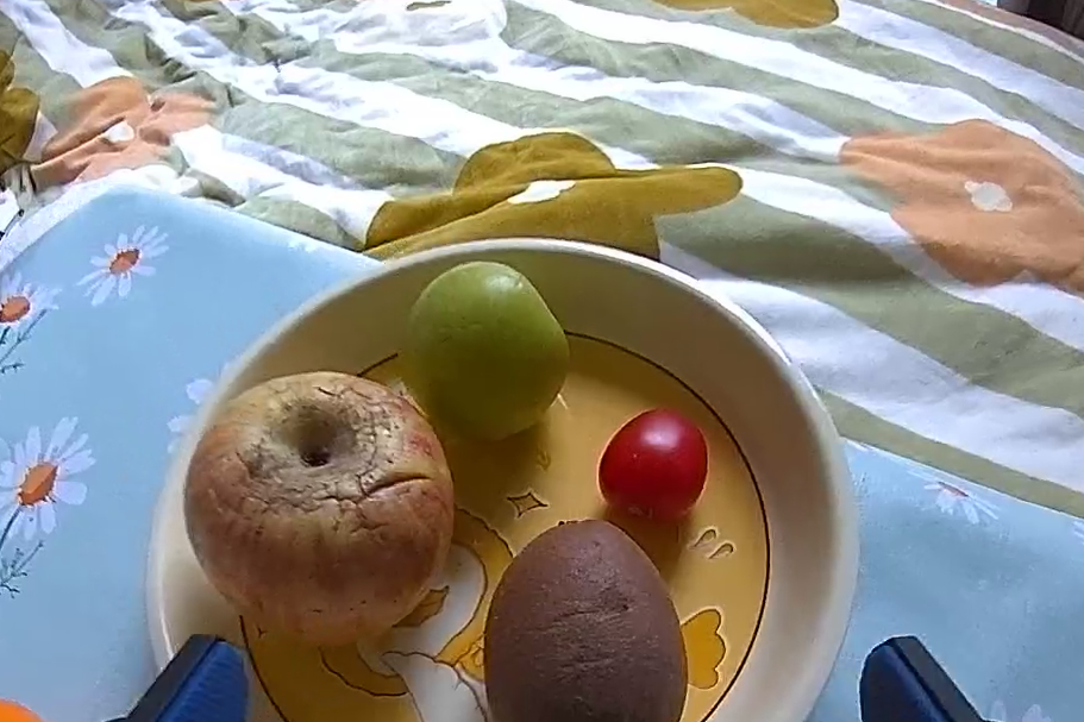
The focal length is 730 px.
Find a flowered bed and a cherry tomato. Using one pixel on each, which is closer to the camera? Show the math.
Flowered bed: at (902, 125), depth ≈ 63.2 cm
Cherry tomato: at (653, 462), depth ≈ 19.9 cm
Comparison: 19.9 < 63.2
Closer to the camera: cherry tomato
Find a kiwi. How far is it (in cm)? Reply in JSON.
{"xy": [586, 648], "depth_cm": 16.0}
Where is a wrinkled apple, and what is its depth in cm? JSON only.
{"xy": [317, 508], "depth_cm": 15.6}
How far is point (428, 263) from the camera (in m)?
0.245
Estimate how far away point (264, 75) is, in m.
0.810
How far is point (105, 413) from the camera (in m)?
0.268
